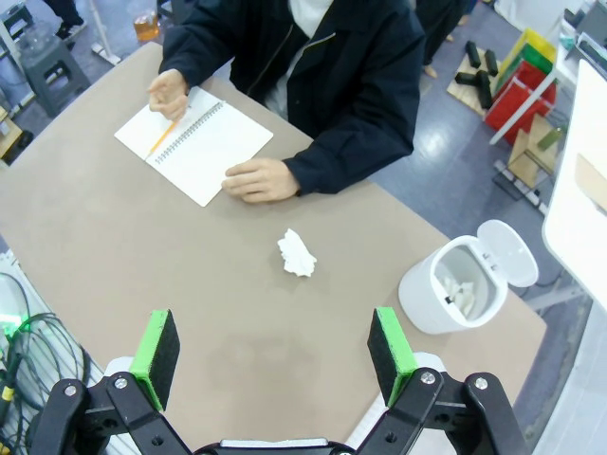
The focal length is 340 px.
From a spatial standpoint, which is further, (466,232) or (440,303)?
(466,232)

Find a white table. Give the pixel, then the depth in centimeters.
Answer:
[581,205], 74.3 centimeters

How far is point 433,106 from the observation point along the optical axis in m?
1.938

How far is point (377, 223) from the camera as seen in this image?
640 mm

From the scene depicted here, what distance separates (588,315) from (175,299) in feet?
7.334

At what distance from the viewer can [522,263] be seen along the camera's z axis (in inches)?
16.11

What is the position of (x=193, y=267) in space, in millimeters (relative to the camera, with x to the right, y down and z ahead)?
(-191, 55, 575)

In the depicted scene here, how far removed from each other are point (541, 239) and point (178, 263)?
1.994 m

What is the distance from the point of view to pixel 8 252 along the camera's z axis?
0.651 metres

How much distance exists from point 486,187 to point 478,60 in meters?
1.083

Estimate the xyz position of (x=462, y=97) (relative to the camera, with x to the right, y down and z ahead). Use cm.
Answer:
(105.0, -92.0, 199.6)

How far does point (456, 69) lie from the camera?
2107 mm

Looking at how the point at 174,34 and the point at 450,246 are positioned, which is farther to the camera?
the point at 174,34

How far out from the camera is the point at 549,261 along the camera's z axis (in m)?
1.683

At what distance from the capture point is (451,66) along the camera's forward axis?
2109 mm

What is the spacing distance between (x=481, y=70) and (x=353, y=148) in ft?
6.719

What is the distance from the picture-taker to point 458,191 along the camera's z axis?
1750 millimetres

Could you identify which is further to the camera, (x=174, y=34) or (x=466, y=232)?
(x=466, y=232)
